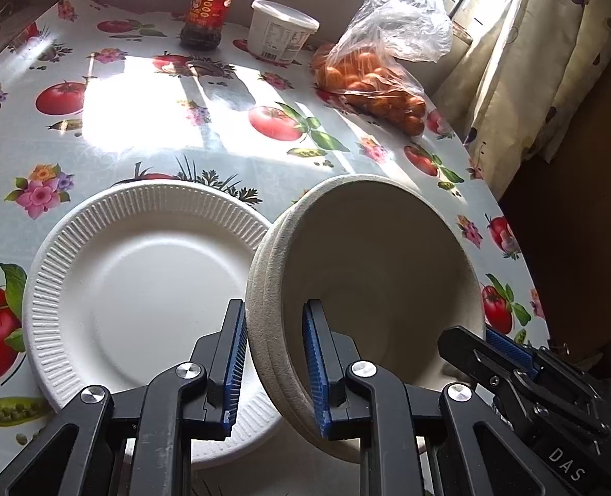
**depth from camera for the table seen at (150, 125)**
26.5 centimetres

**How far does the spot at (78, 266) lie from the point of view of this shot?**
14.9 centimetres

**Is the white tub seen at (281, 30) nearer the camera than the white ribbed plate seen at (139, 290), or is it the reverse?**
The white ribbed plate

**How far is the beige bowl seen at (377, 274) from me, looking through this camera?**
18.1 centimetres

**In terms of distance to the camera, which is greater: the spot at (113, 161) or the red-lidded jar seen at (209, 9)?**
The red-lidded jar seen at (209, 9)

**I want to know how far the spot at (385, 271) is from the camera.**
18.1 centimetres

